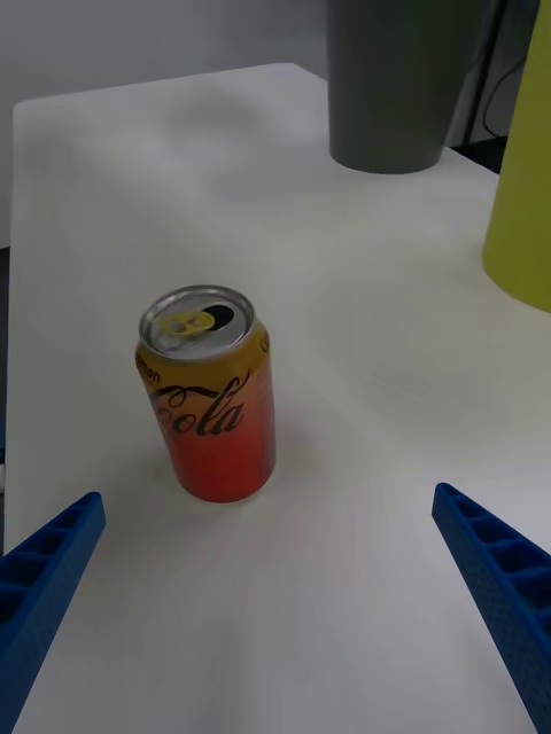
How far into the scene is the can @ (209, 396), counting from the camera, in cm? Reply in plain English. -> The depth is 19.9 cm.
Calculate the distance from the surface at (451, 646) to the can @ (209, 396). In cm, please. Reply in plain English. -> Close to 17.1 cm.
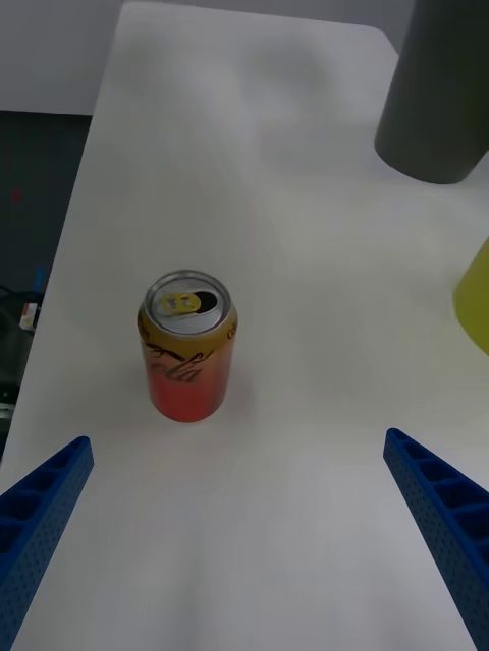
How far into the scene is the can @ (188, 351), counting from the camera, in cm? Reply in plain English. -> The depth is 24.1 cm.
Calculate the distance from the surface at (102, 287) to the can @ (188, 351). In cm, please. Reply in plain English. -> Close to 20.0 cm.
